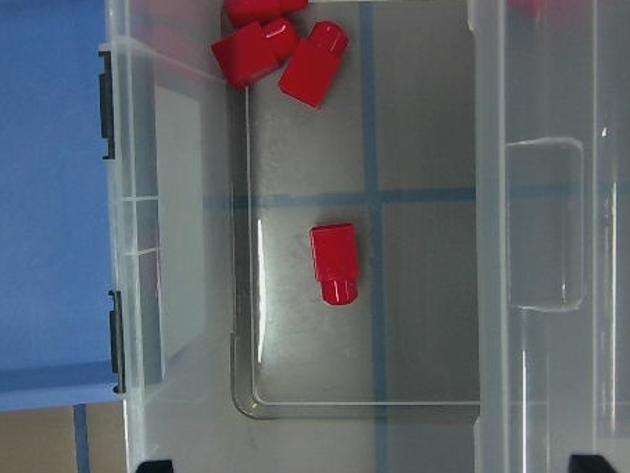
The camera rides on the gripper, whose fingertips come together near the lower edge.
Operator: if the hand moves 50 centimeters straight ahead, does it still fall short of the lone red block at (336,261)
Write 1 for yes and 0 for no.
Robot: 0
